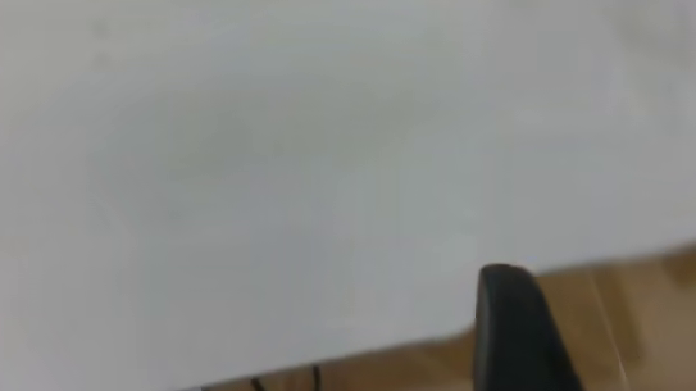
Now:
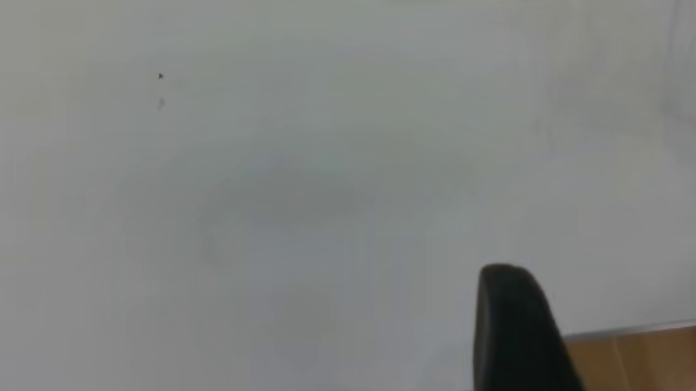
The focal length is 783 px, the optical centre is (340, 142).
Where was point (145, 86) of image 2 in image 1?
[83, 44]
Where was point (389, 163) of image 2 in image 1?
[348, 104]
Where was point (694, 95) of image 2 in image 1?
[652, 6]
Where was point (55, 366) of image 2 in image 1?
[22, 344]
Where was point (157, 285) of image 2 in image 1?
[119, 251]
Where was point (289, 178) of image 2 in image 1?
[245, 129]
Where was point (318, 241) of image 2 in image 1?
[282, 191]
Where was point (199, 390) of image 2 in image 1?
[174, 353]
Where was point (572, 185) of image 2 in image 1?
[535, 110]
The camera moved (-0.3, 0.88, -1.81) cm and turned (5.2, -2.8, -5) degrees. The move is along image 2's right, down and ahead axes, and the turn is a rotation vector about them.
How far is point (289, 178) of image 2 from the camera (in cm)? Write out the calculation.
Same point in image 1: (245, 129)
Lens distortion: small
With the camera's turn undone = (245, 129) rotated by (-5.2, 2.8, 5) degrees = (282, 193)
Parallax in y = 193 - 178 = 15 px
Pixels from centre = 193 - 142 = 51 px
Depth = (focal length · move down - pixels from centre · move ahead) / parallax = (783 · 0.88 - 51 · (-1.81)) / 15 = (689.04 - (-92.31)) / 15 = 781.35 / 15 = 52.1 cm
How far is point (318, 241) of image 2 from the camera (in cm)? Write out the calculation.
Same point in image 1: (282, 191)
Lens distortion: small
With the camera's turn undone = (282, 191) rotated by (-5.2, 2.8, 5) degrees = (313, 259)
Parallax in y = 259 - 241 = 18 px
Pixels from centre = 259 - 142 = 117 px
Depth = (focal length · move down - pixels from centre · move ahead) / parallax = (783 · 0.88 - 117 · (-1.81)) / 18 = (689.04 - (-211.77)) / 18 = 900.81 / 18 = 50.0 cm
